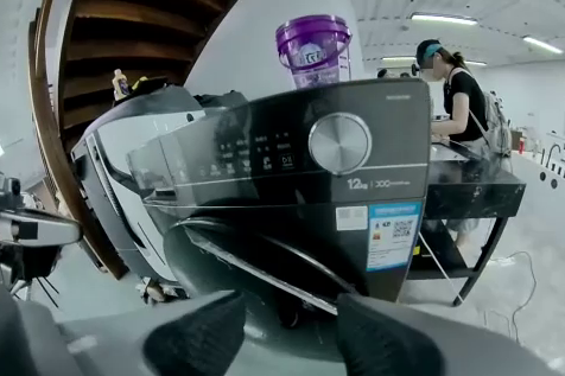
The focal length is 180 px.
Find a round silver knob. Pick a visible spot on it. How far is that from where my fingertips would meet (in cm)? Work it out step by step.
Where the fingertips would meet: pixel (280, 291), depth ≈ 10.7 cm
Round silver knob: pixel (340, 144), depth ≈ 17.3 cm
Forward = object depth − fingertip depth = 17.3 − 10.7 = 6.6 cm
Right of the fingertips ≈ 5.6 cm
Down from the fingertips ≈ -11.7 cm
Straight-line distance = √(forward² + right² + down²) = √(6.6² + 5.6² + (-11.7)²) = 14.6 cm
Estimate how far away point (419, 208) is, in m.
0.198
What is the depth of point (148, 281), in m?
0.888
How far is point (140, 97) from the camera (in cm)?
49.8
